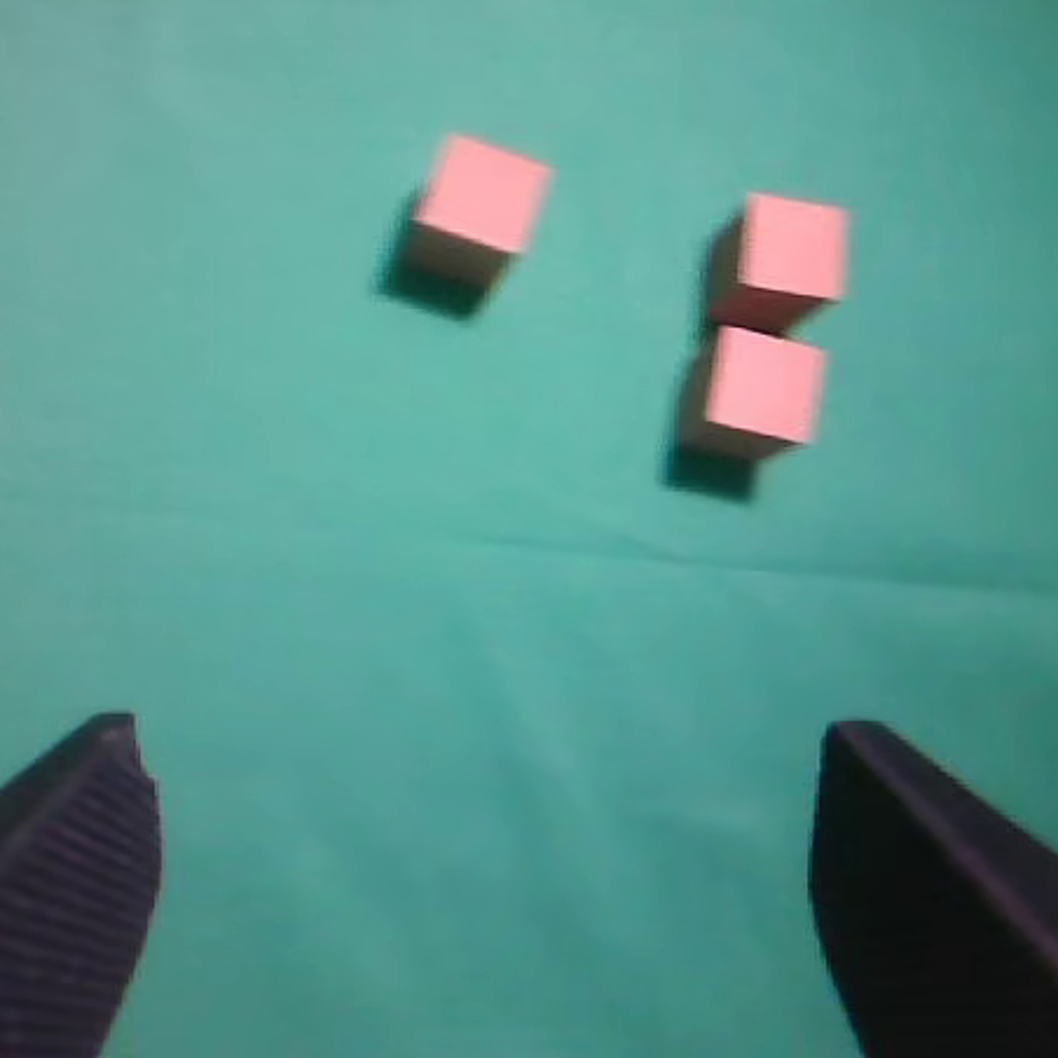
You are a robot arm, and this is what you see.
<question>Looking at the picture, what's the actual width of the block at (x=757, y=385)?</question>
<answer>3.7 cm.</answer>
